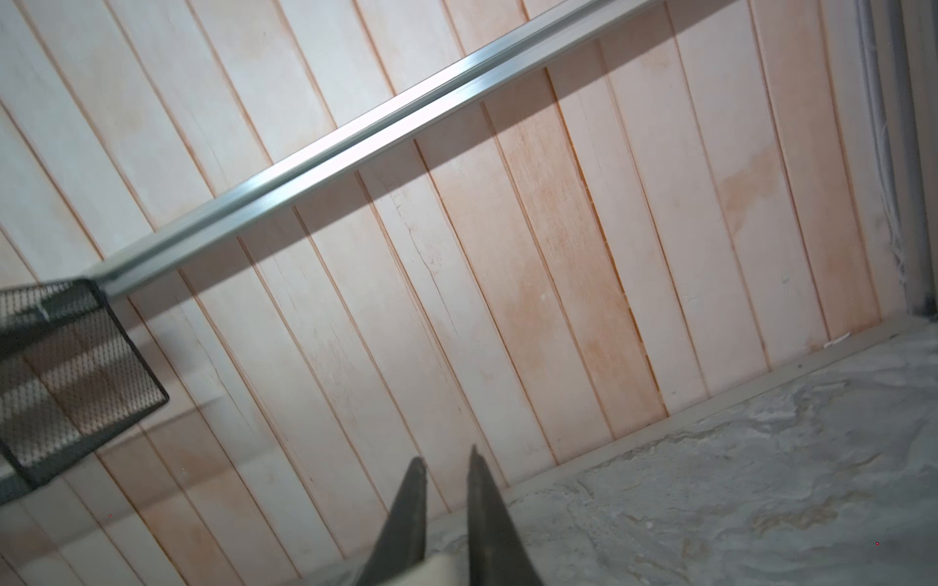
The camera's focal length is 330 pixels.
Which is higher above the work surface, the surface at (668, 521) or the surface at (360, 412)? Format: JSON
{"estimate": "surface at (360, 412)"}
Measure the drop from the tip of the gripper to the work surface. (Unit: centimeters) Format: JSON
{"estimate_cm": 22.6}
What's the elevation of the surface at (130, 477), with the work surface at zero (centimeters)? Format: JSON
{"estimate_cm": 20.7}
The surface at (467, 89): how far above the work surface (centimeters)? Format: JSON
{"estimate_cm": 36.9}
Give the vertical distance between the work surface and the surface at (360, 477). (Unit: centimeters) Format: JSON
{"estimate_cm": 8.3}
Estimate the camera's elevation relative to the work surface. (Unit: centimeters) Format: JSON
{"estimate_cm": 28.7}
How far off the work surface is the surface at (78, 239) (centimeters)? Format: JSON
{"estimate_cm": 44.4}
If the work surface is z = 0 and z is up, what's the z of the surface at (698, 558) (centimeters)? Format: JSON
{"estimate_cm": 0.0}
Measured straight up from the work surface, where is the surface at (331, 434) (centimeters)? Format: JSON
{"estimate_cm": 14.5}
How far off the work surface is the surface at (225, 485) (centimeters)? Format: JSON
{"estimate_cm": 14.8}
